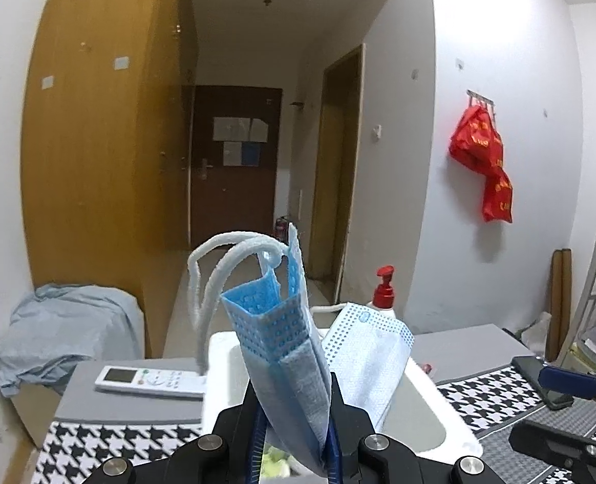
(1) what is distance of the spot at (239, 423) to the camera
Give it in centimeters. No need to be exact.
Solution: 8 cm
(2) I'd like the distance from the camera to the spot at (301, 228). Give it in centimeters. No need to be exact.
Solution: 335 cm
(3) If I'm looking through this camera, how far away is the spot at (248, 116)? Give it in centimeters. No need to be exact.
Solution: 360 cm
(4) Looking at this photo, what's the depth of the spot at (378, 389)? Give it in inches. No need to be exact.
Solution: 5 in
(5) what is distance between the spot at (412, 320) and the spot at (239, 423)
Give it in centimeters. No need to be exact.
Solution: 163 cm
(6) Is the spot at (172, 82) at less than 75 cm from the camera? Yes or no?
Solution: no
